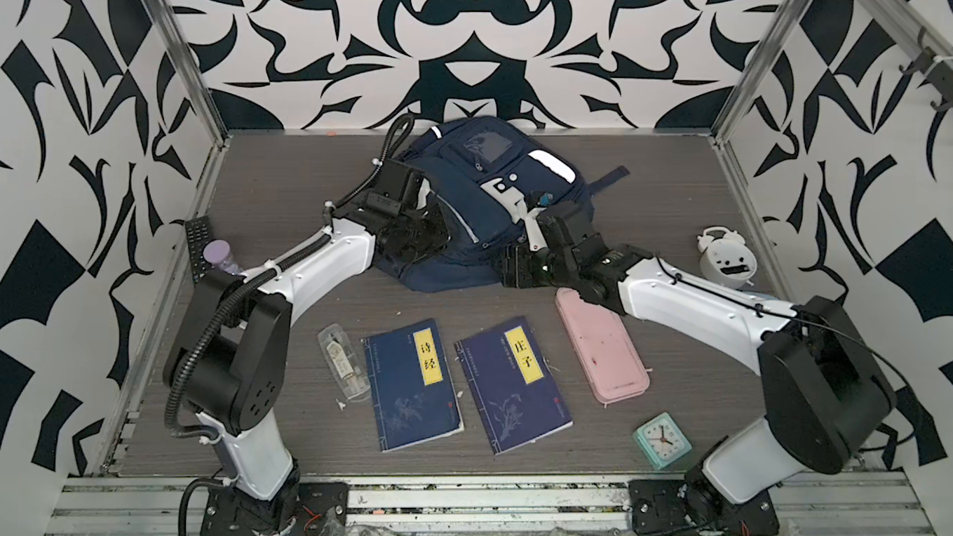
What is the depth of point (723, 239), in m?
1.016
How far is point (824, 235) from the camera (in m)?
0.957
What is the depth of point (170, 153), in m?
1.085
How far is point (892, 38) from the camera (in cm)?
77.9
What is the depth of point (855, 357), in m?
0.470
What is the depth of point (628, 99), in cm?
122.8
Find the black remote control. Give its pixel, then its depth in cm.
(198, 229), 104.0 cm
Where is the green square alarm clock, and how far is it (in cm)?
(661, 438), 80.4 cm
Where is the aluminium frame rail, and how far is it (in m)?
(98, 508), 0.770 m
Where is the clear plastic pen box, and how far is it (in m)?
(351, 377), 0.866 m
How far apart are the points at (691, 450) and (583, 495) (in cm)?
17.4
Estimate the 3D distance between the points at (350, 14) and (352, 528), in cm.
88.1
